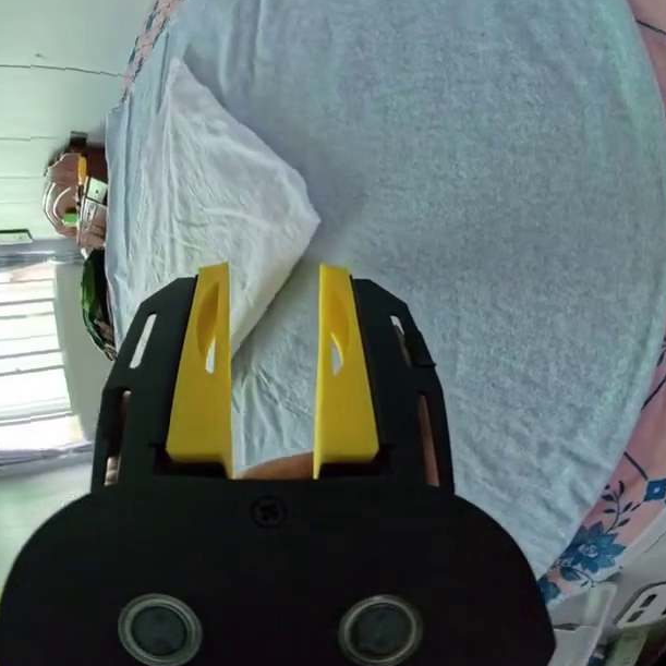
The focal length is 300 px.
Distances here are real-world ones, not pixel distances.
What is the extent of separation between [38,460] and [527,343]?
193.12 inches

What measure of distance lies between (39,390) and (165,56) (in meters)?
4.346

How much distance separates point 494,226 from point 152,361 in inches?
6.35

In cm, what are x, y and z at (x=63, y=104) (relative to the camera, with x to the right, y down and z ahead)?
(-114.4, -96.6, 71.2)

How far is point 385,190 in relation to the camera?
0.579 feet

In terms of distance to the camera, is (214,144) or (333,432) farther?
(214,144)

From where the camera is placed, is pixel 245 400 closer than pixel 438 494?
No

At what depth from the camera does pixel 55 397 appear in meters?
2.850

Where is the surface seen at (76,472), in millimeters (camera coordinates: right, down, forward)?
(-3077, 1947, 2770)

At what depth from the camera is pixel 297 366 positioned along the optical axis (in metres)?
0.270

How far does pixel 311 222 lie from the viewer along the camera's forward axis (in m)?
0.207

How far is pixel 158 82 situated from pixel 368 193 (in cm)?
57.1

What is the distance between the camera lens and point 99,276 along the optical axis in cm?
160.6

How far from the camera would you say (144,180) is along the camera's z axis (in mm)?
458

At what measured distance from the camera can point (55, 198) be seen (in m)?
1.498

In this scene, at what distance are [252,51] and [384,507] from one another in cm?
36.5

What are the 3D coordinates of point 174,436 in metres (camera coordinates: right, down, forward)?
(-0.035, 0.025, 0.062)

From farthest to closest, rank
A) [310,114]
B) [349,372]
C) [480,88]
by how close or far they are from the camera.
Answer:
[310,114] → [480,88] → [349,372]

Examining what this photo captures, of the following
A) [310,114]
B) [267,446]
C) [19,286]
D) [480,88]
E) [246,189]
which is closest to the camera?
[480,88]

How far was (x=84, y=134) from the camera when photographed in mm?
994

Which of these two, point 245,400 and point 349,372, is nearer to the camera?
point 349,372

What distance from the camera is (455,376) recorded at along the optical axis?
6.90 inches

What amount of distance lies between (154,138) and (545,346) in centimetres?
60.7
